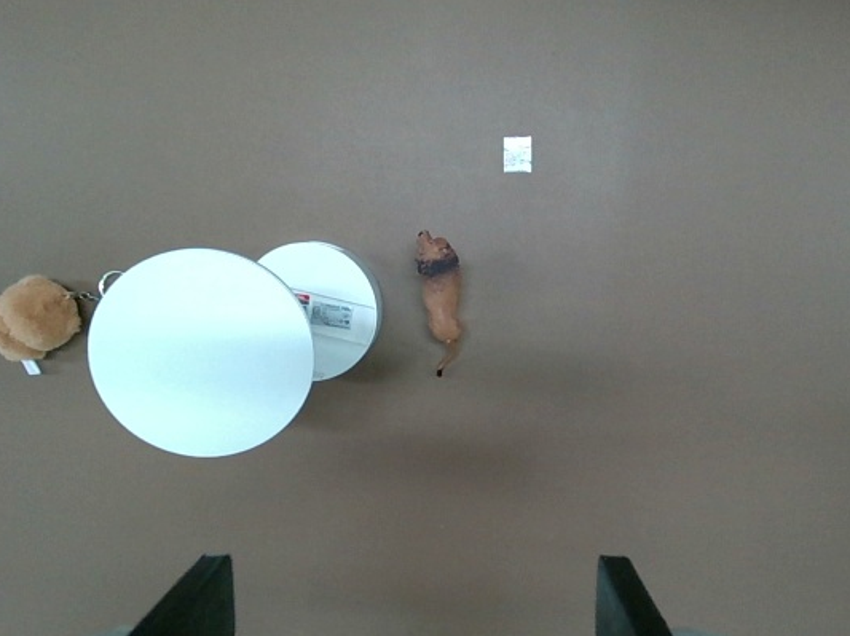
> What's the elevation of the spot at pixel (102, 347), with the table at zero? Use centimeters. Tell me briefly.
Its height is 22.8 centimeters.
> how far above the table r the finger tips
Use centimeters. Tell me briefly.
The tips are 39.6 centimeters up.
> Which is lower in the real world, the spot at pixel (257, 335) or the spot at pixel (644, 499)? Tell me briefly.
It's the spot at pixel (644, 499).
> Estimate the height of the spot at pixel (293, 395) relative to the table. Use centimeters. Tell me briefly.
It's 21.3 centimeters up.
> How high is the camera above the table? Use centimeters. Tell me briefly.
The camera is at 54.7 centimeters.
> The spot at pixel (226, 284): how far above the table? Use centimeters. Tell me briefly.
It's 22.2 centimeters up.
